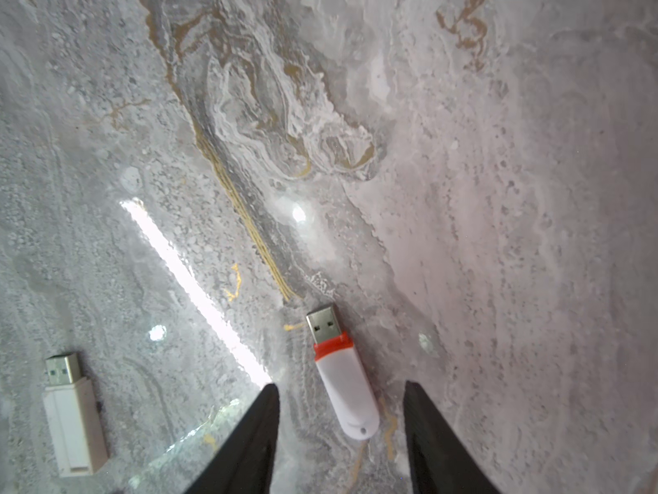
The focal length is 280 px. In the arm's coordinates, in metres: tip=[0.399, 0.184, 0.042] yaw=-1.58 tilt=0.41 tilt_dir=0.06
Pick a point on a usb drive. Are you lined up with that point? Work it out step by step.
Usb drive: at (339, 366)
Spot straight below the gripper: (342, 368)
Gap right in the image ≈ -0.001 m
Gap up in the image ≈ 0.001 m
Image right, in the arm's axes = (cos(yaw), sin(yaw)) = (cos(-1.58), sin(-1.58)) = (-0.009, -1.000)
Image up, in the arm's axes = (-sin(yaw), cos(yaw)) = (1.000, -0.009)
Move = gap right * image right + gap up * image up = -0.001 * (-0.009, -1.000) + 0.001 * (1.000, -0.009) = (0.001, 0.001) m
Target = tip + move = (0.399, 0.184) + (0.001, 0.001) = (0.400, 0.185) m
Distance to move = sqrt(0.001^2 + 0.001^2) = 0.001 m
Lined up (within 0.02 m)? 0.001 < 0.02, so yes
